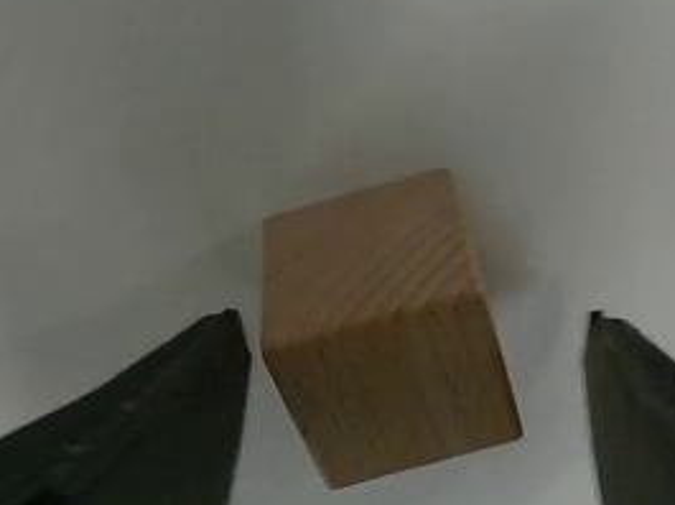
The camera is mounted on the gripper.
Grasp planning: width of the tan wood cube at (388, 325)? If something is missing from the image, reply not visible.
Answer:
~29 millimetres.
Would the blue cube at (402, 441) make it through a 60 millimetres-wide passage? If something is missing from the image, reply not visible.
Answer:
not visible
